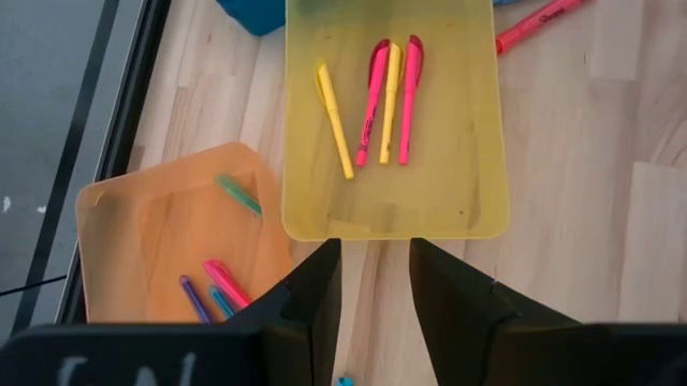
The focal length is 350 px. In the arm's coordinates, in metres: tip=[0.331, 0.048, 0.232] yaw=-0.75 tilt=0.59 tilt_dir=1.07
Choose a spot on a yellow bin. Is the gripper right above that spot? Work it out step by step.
Yellow bin: at (437, 197)
Spot straight below the gripper: (398, 267)
Error right in the image ≈ 0.041 m
Error up in the image ≈ 0.068 m
Image right, in the arm's axes = (cos(yaw), sin(yaw)) = (cos(-0.75), sin(-0.75)) = (0.732, -0.682)
Image up, in the arm's axes = (-sin(yaw), cos(yaw)) = (0.682, 0.732)
Move = error right × image right + error up × image up = 0.041 × (0.732, -0.682) + 0.068 × (0.682, 0.732) = (0.076, 0.022) m
Target = tip + move = (0.331, 0.048) + (0.076, 0.022) = (0.407, 0.070) m
Length of the move = √(0.076² + 0.022²) = 0.079 m
Lined up (within 0.02 m)? 0.079 ≥ 0.02, so no
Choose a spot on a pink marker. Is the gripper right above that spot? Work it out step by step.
Pink marker: at (380, 54)
Spot straight below the gripper: (398, 267)
Error right in the image ≈ -0.010 m
Error up in the image ≈ 0.219 m
Image right, in the arm's axes = (cos(yaw), sin(yaw)) = (cos(-0.75), sin(-0.75)) = (0.732, -0.682)
Image up, in the arm's axes = (-sin(yaw), cos(yaw)) = (0.682, 0.732)
Move = error right × image right + error up × image up = -0.010 × (0.732, -0.682) + 0.219 × (0.682, 0.732) = (0.142, 0.167) m
Target = tip + move = (0.331, 0.048) + (0.142, 0.167) = (0.473, 0.215) m
Length of the move = √(0.142² + 0.167²) = 0.219 m
Lined up (within 0.02 m)? 0.219 ≥ 0.02, so no
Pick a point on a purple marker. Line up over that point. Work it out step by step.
Purple marker: at (187, 283)
Spot straight below the gripper: (398, 267)
Error right in the image ≈ -0.222 m
Error up in the image ≈ -0.015 m
Image right, in the arm's axes = (cos(yaw), sin(yaw)) = (cos(-0.75), sin(-0.75)) = (0.732, -0.682)
Image up, in the arm's axes = (-sin(yaw), cos(yaw)) = (0.682, 0.732)
Move = error right × image right + error up × image up = -0.222 × (0.732, -0.682) + (-0.015) × (0.682, 0.732) = (-0.173, 0.140) m
Target = tip + move = (0.331, 0.048) + (-0.173, 0.140) = (0.158, 0.188) m
Length of the move = √((-0.173)² + 0.140²) = 0.223 m
Lined up already (within 0.02 m)? 0.223 ≥ 0.02, so no
